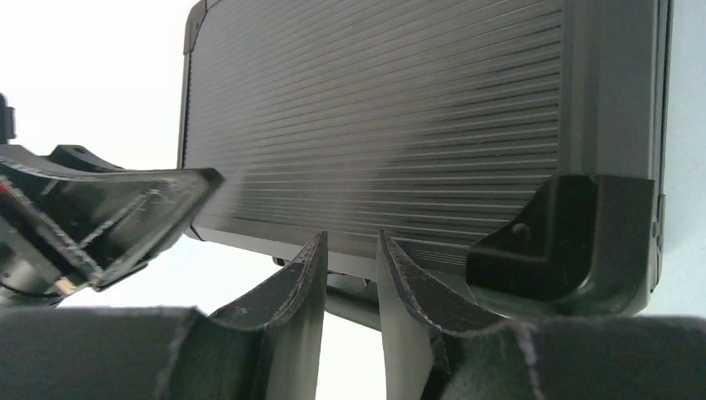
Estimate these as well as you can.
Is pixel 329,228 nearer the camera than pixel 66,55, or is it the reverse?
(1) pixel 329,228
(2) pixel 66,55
1
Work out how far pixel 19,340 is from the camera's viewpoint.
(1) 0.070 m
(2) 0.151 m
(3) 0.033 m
3
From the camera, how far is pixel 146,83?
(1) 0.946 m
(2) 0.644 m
2
